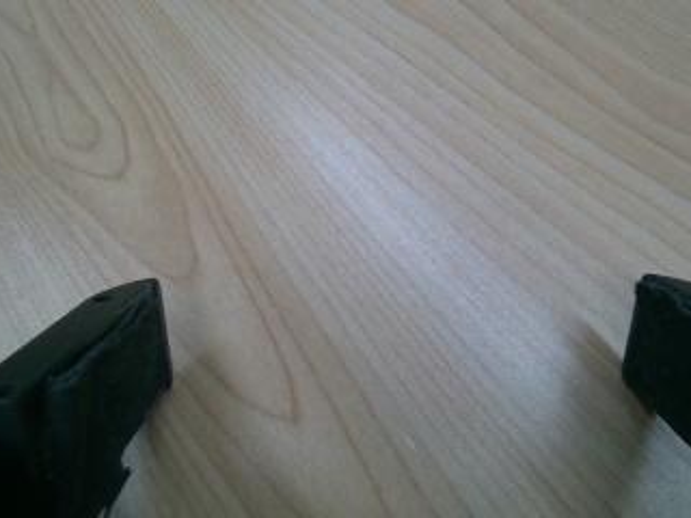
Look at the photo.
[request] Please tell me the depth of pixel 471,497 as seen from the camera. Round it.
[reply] roughly 0.09 meters
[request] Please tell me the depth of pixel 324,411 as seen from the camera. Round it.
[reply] roughly 0.09 meters
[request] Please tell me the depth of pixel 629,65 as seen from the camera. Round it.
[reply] roughly 0.14 meters
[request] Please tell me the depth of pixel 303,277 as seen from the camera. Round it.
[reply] roughly 0.11 meters
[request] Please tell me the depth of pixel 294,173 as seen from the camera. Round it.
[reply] roughly 0.12 meters
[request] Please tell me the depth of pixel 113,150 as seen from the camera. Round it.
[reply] roughly 0.12 meters
